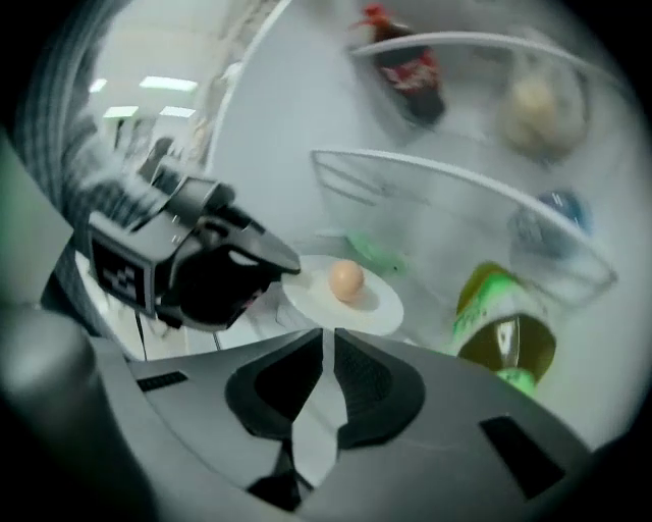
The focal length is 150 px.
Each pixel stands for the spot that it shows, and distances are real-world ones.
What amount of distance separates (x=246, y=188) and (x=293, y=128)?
11.7cm

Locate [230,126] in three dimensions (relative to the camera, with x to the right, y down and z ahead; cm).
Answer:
(-12.3, -16.7, 14.3)

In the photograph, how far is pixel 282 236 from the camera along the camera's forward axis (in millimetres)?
285

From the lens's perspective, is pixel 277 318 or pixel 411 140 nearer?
pixel 277 318

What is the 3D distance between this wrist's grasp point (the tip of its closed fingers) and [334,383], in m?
0.17

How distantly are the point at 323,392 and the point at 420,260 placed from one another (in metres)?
0.36

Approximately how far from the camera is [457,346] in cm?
10.4

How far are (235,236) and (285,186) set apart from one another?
0.512 feet

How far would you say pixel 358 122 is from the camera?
248mm

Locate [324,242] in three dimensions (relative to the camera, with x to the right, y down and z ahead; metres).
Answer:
(-0.006, -0.035, 0.355)

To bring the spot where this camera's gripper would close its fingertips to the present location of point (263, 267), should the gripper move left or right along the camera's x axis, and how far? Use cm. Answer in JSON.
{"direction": "left", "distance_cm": 5.8}

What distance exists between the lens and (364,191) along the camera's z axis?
367 mm

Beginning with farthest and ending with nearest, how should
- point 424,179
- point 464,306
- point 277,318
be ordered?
1. point 424,179
2. point 277,318
3. point 464,306

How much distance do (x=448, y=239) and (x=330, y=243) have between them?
287 millimetres

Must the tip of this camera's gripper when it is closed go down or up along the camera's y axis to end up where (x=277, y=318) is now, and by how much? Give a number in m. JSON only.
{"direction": "down", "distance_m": 0.062}

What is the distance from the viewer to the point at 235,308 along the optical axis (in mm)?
124

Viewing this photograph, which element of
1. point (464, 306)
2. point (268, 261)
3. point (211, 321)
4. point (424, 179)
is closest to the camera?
point (211, 321)

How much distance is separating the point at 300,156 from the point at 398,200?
0.30 meters

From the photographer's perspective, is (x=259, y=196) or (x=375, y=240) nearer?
(x=259, y=196)

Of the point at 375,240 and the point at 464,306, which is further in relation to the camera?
the point at 375,240

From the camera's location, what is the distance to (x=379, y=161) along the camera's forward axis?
1.135 ft

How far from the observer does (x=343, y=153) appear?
7.26 inches

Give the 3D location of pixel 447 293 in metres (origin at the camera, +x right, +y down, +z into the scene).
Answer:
(0.266, 0.079, 0.285)

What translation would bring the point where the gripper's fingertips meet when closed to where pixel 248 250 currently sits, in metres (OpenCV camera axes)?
(-0.064, -0.059, 0.023)

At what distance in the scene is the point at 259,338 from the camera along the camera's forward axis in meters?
0.25

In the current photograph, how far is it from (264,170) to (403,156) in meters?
0.19

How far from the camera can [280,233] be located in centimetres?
28.1
